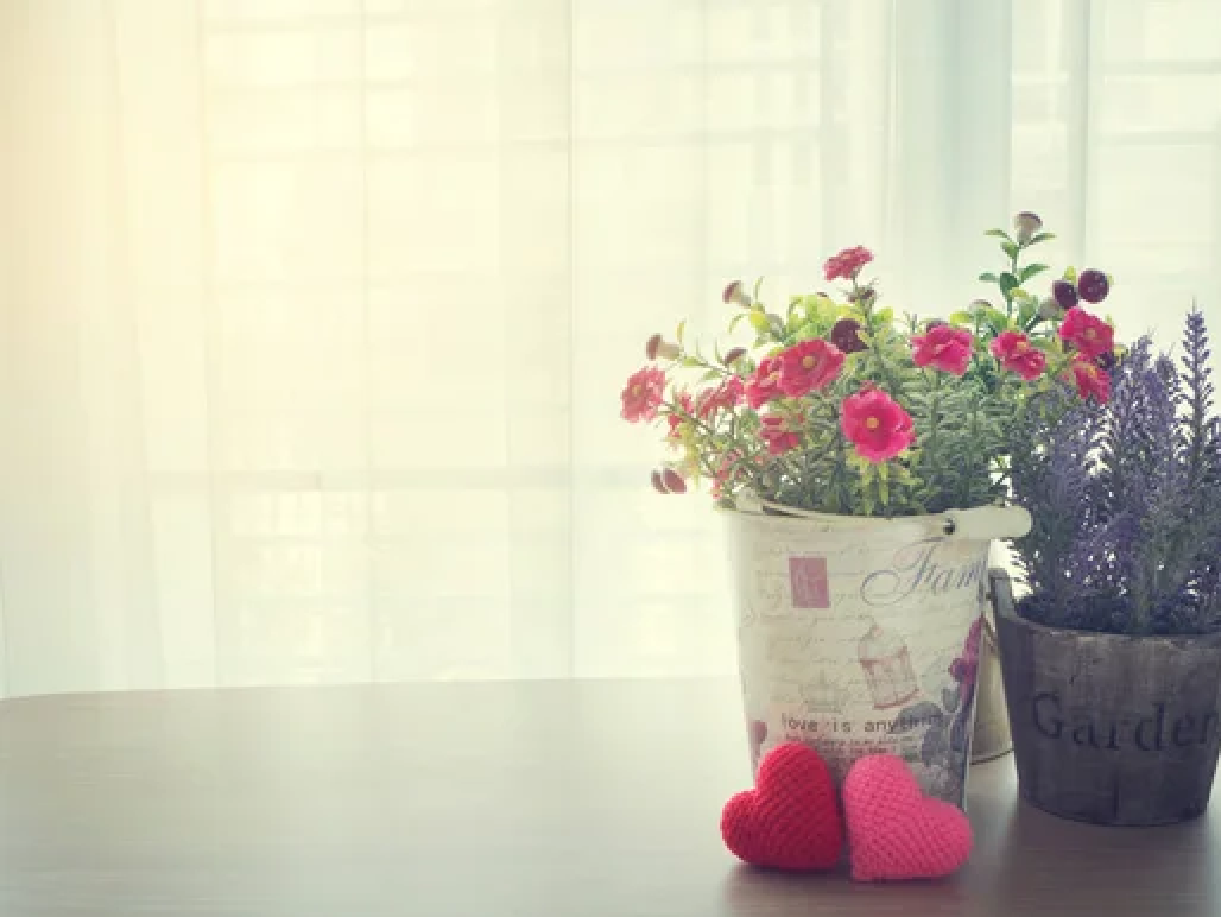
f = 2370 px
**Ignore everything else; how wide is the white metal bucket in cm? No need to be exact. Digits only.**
14

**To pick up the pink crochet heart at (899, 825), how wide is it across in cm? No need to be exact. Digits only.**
6

